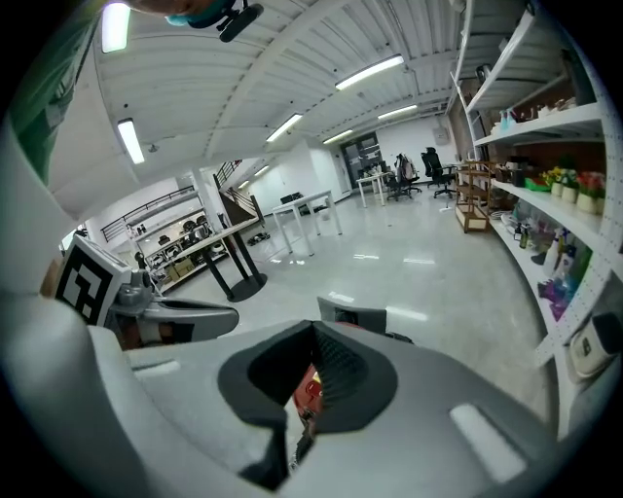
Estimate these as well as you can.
The scene depth at the surface at (250, 310) is 4.3 feet.
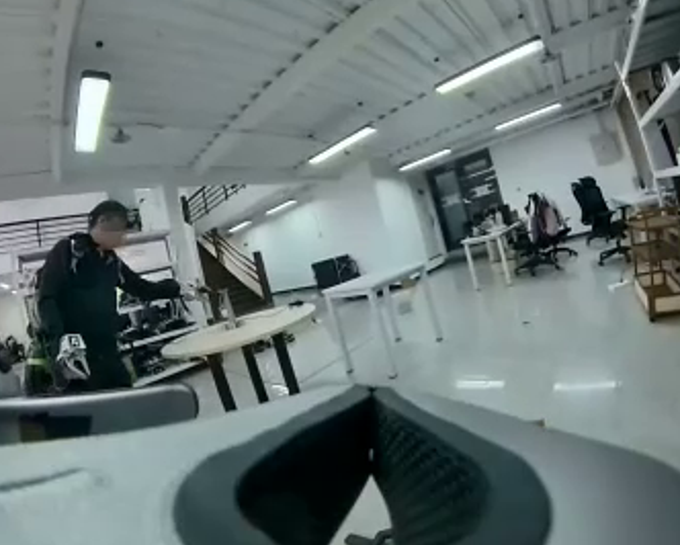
The scene depth at the surface at (236, 171) is 15.5 feet.
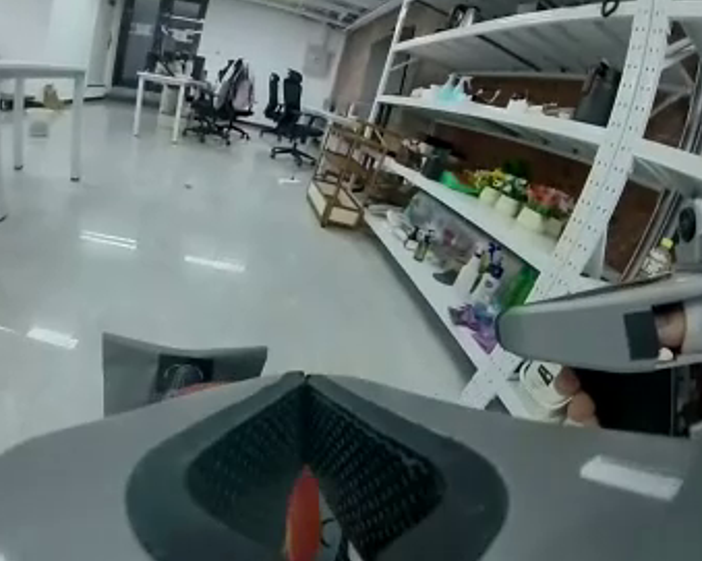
The scene depth at the surface at (210, 150) is 10.4 feet.
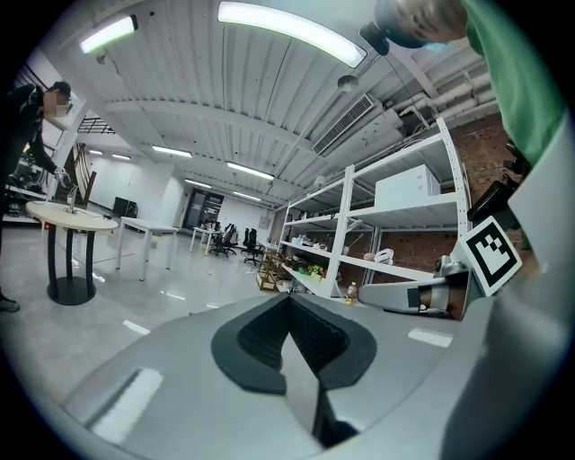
The scene depth at the surface at (202, 179) is 15.8 feet.
